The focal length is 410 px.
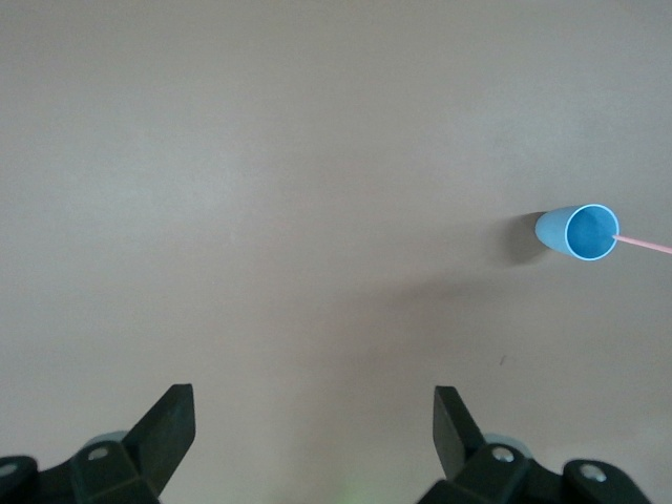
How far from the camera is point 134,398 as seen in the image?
0.659 m

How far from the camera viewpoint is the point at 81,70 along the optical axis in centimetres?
59.1

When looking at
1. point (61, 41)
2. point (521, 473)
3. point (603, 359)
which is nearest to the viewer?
point (521, 473)

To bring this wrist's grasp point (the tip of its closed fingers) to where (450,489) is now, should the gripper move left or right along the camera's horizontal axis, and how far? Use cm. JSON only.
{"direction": "right", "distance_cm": 3.5}

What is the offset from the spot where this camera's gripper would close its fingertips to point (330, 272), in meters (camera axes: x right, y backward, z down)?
(-0.004, -0.482, -0.037)

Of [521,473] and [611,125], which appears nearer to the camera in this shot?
[521,473]

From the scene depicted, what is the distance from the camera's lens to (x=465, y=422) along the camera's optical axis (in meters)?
0.124

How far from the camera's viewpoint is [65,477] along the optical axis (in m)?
0.103

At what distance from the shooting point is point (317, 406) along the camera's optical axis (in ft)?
2.211

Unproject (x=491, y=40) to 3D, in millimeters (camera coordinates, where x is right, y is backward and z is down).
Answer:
(231, -612, -328)

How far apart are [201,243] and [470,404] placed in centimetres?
51.8

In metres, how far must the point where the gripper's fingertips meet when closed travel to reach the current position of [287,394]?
0.536

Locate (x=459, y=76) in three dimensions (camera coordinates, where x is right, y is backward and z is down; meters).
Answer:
(0.183, -0.616, -0.275)

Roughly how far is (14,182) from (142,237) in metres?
0.203

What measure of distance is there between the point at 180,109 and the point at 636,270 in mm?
773

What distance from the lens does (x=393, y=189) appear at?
634 millimetres

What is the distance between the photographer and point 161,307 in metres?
0.641

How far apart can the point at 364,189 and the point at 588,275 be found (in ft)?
1.302

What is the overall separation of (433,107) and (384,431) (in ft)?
1.741

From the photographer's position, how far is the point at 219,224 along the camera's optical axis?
62.9 cm

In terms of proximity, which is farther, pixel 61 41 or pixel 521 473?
pixel 61 41

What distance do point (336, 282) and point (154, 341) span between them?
306mm

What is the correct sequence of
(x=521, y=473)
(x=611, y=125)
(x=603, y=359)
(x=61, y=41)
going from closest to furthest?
(x=521, y=473)
(x=61, y=41)
(x=611, y=125)
(x=603, y=359)

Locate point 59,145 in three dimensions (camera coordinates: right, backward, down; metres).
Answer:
(-0.419, -0.603, -0.166)

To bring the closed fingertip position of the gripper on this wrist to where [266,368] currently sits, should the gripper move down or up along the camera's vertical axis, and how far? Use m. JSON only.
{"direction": "down", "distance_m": 0.119}

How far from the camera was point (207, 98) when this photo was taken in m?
0.604
